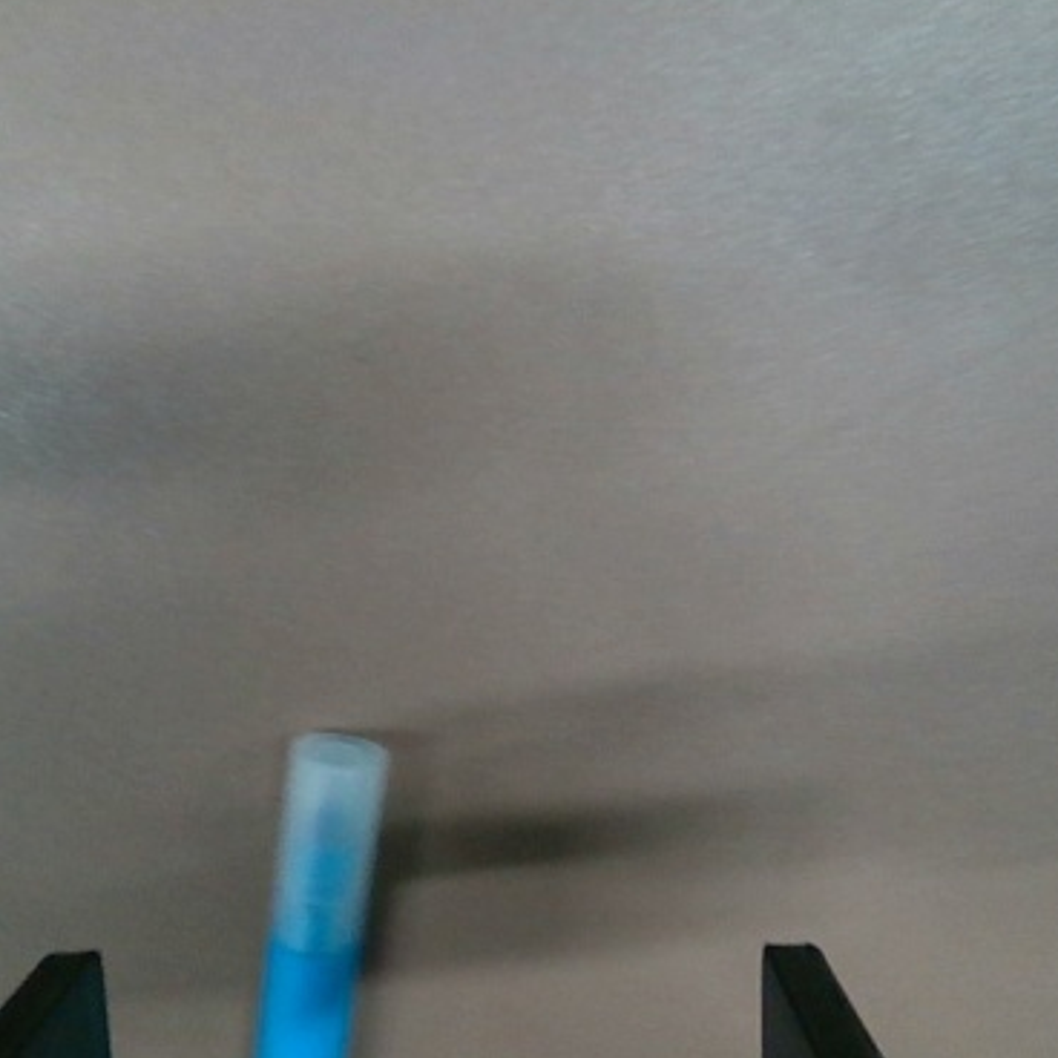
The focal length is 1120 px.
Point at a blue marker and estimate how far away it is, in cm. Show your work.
Location: (334, 774)
Edges: (266, 988), (352, 999)
Apparent size = √((352 − 266)² + (999 − 988)²) = 87 px
Actual size ≈ 1.5 cm
Depth = focal length × actual size ÷ apparent size = 1120 × 1.5 ÷ 87 = 19.3 cm
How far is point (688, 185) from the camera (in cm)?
16.7
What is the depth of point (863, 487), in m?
0.178
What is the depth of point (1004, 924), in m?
0.198
